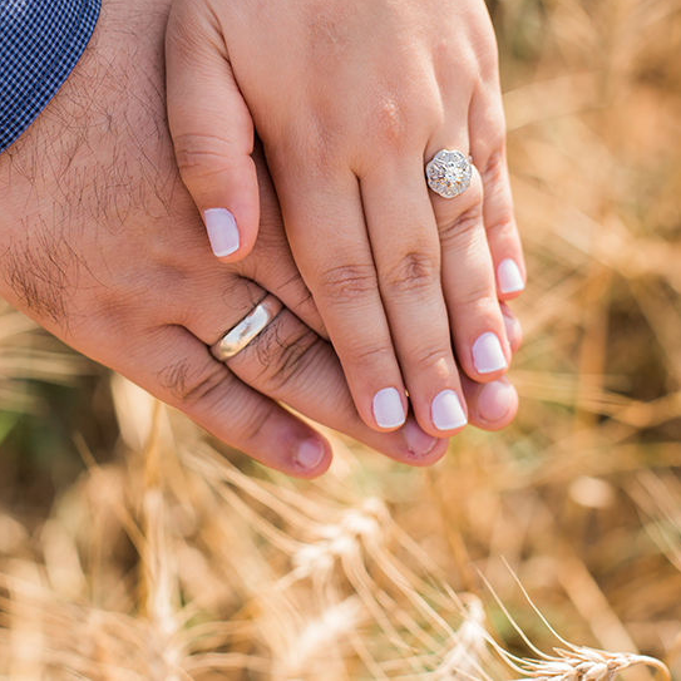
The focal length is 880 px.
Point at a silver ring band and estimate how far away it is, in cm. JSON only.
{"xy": [246, 329], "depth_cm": 25.5}
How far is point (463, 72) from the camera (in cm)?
24.6
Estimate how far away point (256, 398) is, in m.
0.27
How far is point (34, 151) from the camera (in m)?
0.23
